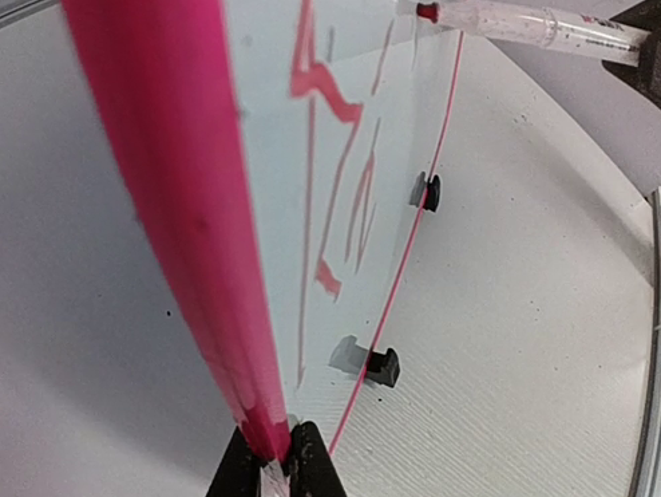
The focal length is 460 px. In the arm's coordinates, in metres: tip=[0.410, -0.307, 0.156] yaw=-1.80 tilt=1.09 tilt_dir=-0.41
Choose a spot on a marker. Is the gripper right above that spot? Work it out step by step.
Marker: at (546, 27)
Going straight down, the gripper lands at: (186, 463)
Gap right in the picture ≈ 0.036 m
Gap up in the picture ≈ 0.069 m
Picture right, in the arm's axes = (cos(yaw), sin(yaw)) = (cos(-1.80), sin(-1.80)) = (-0.227, -0.974)
Picture up, in the arm's axes = (-sin(yaw), cos(yaw)) = (0.974, -0.227)
Move = gap right × picture right + gap up × picture up = 0.036 × (-0.227, -0.974) + 0.069 × (0.974, -0.227) = (0.059, -0.051) m
Goal = tip + move = (0.410, -0.307) + (0.059, -0.051) = (0.469, -0.358) m
Distance to move = √(0.059² + (-0.051)²) = 0.078 m
Lined up (within 0.02 m)? 0.078 ≥ 0.02, so no
